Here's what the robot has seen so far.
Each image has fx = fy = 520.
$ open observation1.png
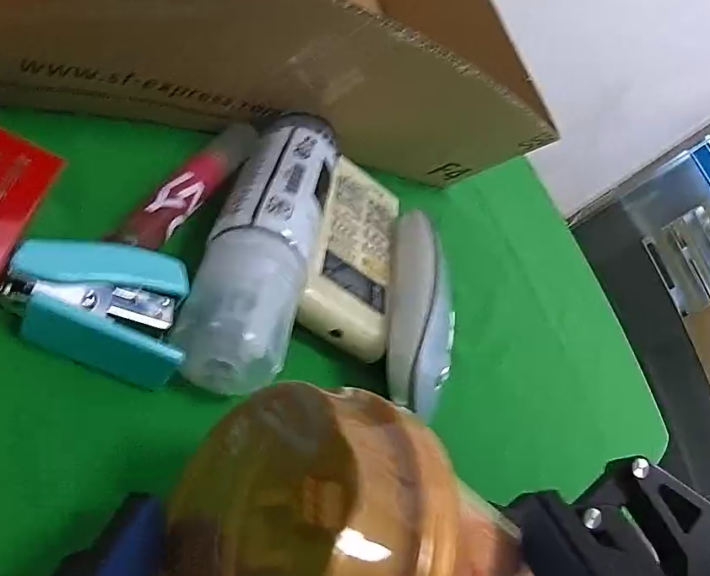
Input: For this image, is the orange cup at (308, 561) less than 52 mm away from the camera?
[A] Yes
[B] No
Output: B
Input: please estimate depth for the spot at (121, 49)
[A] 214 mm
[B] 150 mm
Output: B
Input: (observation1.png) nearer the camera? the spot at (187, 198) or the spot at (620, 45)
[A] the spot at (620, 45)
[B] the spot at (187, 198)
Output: B
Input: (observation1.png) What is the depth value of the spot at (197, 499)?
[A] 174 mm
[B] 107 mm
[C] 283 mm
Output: B
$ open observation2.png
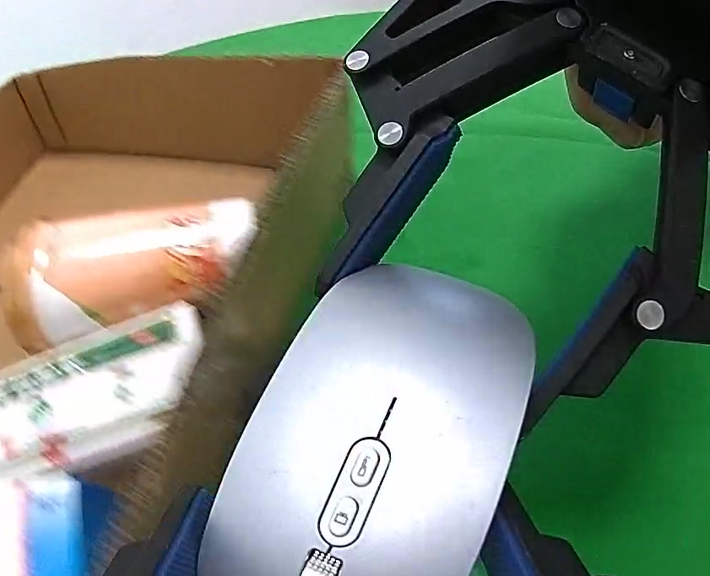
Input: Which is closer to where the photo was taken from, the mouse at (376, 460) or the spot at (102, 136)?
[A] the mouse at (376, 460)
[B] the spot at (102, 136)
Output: A
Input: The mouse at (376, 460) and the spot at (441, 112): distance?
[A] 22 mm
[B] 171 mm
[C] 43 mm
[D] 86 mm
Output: D
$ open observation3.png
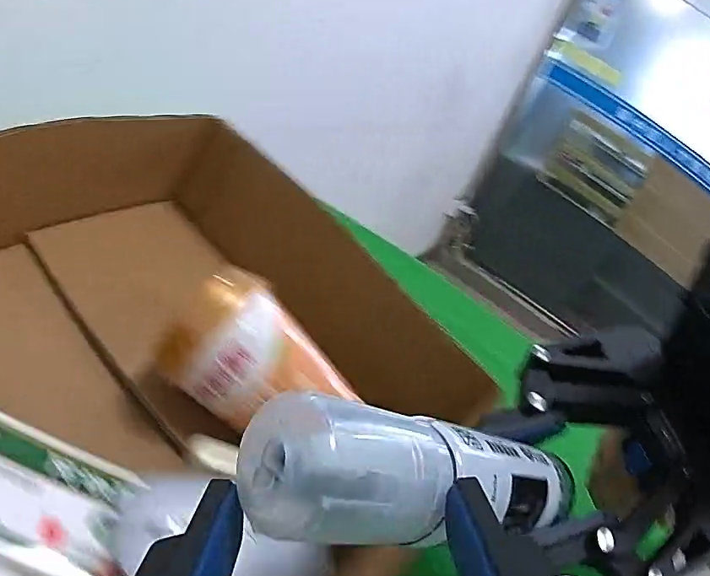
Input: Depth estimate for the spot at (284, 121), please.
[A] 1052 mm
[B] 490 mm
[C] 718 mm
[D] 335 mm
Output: A
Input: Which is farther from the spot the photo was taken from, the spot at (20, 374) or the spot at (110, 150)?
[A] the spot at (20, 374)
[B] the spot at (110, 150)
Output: B
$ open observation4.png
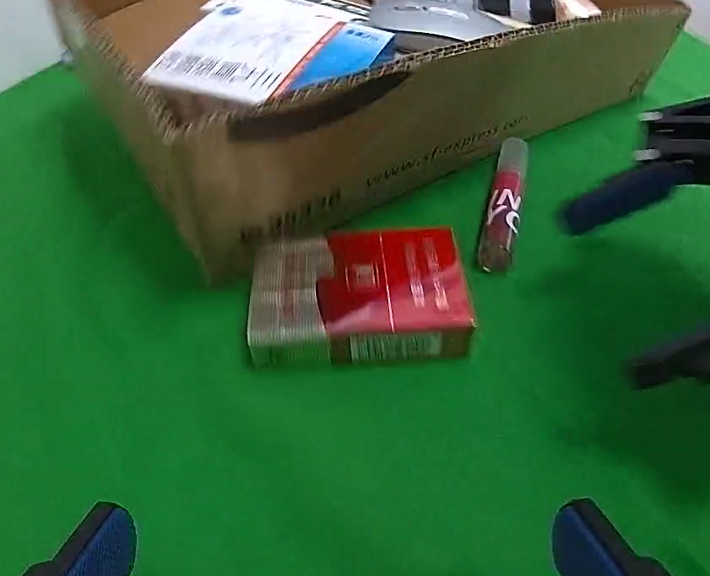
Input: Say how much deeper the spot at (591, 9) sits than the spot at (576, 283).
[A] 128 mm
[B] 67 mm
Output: B
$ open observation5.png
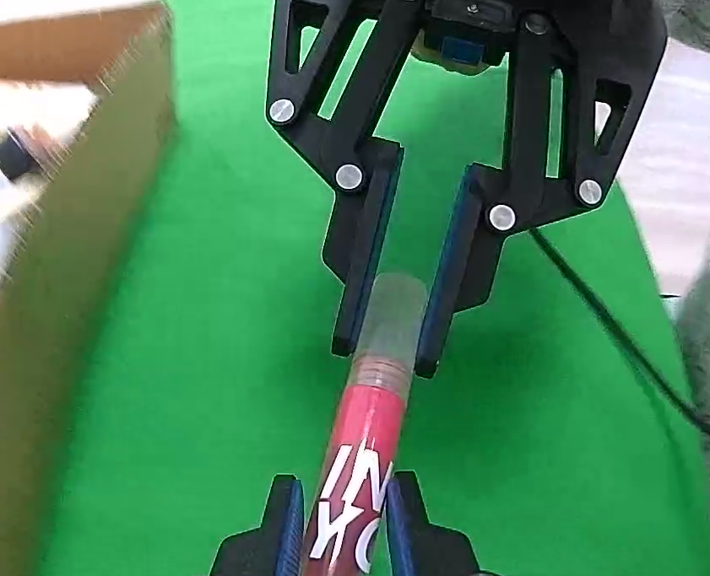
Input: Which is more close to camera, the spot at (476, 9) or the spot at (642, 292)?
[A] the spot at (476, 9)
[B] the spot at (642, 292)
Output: A
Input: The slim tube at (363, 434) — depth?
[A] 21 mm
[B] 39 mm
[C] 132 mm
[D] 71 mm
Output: C
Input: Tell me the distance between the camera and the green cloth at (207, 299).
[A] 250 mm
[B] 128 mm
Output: A
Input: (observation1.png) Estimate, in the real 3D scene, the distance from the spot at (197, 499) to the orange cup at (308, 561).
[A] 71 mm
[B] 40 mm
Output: B
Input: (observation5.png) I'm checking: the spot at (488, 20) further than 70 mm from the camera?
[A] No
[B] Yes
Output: B
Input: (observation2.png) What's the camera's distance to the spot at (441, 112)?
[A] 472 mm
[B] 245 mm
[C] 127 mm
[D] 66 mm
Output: C
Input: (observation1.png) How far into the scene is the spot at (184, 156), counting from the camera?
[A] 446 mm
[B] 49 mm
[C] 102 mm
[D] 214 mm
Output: D
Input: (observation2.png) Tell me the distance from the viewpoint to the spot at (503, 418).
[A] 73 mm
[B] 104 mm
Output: B
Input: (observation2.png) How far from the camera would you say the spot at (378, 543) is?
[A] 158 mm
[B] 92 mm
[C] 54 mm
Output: B
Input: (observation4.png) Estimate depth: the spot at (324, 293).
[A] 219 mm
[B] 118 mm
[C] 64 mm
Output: A
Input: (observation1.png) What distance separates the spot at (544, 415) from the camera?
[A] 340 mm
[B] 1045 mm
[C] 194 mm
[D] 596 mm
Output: A
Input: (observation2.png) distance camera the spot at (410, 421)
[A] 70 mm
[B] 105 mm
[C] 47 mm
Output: B
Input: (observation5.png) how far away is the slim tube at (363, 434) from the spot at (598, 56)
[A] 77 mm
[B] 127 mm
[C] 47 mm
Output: B
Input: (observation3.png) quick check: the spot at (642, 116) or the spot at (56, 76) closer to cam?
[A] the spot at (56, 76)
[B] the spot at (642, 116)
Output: A
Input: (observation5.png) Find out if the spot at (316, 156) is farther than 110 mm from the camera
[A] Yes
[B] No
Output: A
